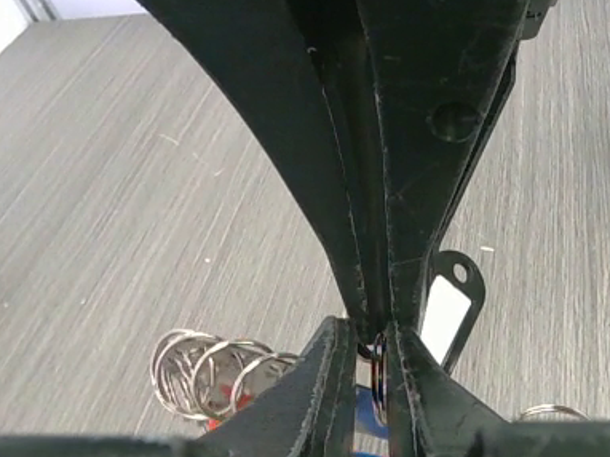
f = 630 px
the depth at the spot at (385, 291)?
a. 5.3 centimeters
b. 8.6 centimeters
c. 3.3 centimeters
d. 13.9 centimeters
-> d
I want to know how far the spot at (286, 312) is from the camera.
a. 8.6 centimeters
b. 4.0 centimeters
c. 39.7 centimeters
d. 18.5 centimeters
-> c
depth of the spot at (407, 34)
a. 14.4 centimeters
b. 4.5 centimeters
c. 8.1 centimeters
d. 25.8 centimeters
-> c
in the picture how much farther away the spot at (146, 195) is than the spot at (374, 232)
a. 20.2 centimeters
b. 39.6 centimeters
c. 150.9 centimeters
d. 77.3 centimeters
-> b
